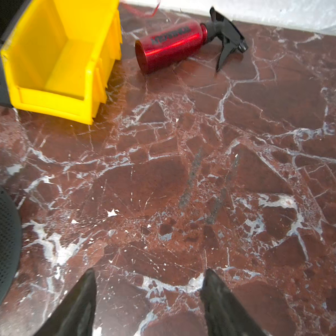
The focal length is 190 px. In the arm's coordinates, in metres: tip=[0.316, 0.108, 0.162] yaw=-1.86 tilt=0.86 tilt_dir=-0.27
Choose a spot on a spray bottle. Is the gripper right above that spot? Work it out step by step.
Spray bottle: at (169, 43)
Spot straight below the gripper: (148, 263)
Offset right in the image ≈ 0.036 m
Offset up in the image ≈ 0.293 m
Image right, in the arm's axes = (cos(yaw), sin(yaw)) = (cos(-1.86), sin(-1.86)) = (-0.285, -0.958)
Image up, in the arm's axes = (-sin(yaw), cos(yaw)) = (0.958, -0.285)
Move = offset right · image right + offset up · image up = 0.036 · (-0.285, -0.958) + 0.293 · (0.958, -0.285) = (0.270, -0.118) m
Goal = tip + move = (0.316, 0.108) + (0.270, -0.118) = (0.586, -0.010) m
Length of the move = √(0.270² + (-0.118)²) = 0.295 m
Lined up (within 0.02 m)? 0.295 ≥ 0.02, so no
